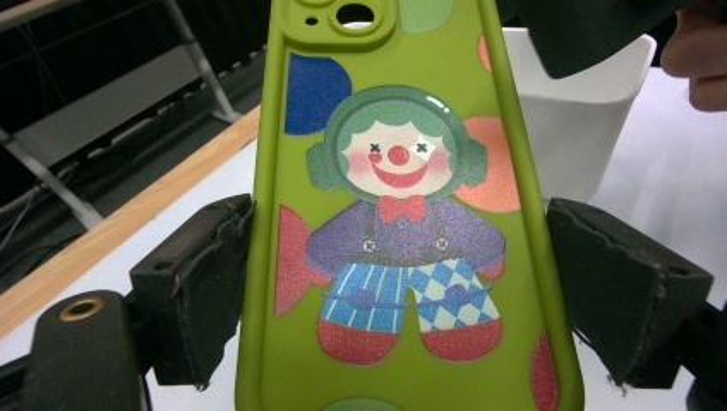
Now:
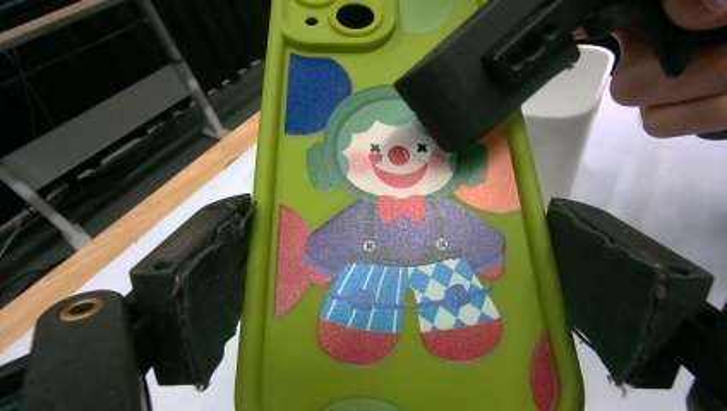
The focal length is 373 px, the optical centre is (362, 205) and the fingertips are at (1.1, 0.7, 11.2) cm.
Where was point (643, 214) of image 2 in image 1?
[674, 205]
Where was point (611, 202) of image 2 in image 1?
[641, 193]
